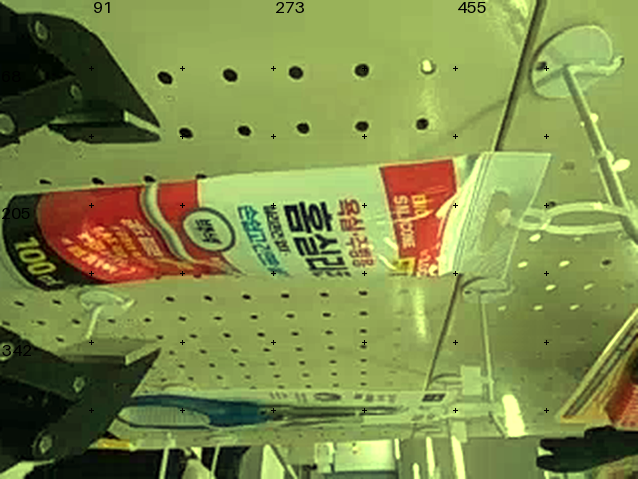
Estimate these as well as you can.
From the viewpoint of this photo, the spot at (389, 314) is 0.341 metres away.
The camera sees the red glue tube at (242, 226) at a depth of 0.122 metres.
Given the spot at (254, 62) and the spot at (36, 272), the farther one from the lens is the spot at (254, 62).
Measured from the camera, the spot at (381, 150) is 0.221 metres away.
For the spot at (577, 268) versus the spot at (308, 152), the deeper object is the spot at (577, 268).
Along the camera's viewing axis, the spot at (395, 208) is 0.117 metres out.
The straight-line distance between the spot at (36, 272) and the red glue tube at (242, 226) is 0.063 metres.
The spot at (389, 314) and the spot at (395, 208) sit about 0.237 metres from each other.
